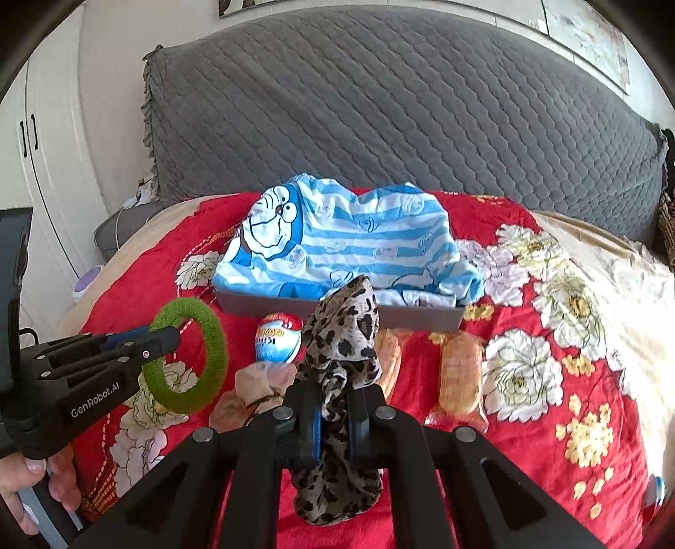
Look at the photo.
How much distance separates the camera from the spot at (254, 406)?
18.7 cm
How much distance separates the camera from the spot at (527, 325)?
24.2 cm
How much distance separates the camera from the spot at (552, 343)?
21.8 cm
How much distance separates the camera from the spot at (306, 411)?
7.7 cm
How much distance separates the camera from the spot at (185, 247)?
41.7 cm
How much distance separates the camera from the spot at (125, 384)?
9.1 cm
